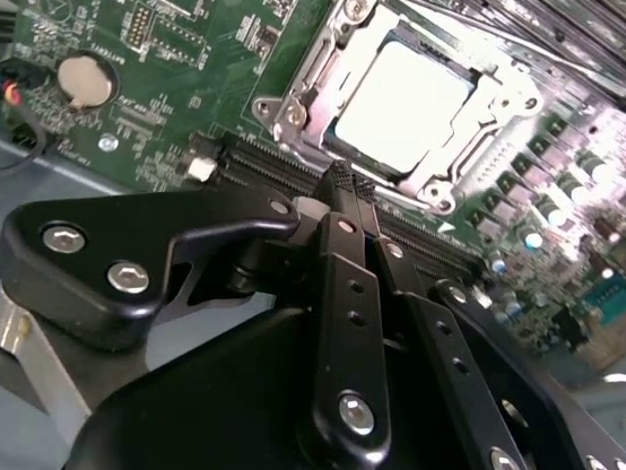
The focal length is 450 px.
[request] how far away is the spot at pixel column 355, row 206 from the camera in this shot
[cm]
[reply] 13.9 cm.
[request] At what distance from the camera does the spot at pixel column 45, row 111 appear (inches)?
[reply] 7.2 in.
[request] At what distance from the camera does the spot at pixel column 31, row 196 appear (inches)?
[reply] 7.0 in.
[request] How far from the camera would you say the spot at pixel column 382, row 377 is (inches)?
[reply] 2.8 in.
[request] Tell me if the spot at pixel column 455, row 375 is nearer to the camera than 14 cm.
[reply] Yep.
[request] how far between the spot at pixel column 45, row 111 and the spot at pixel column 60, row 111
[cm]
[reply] 0.6 cm.
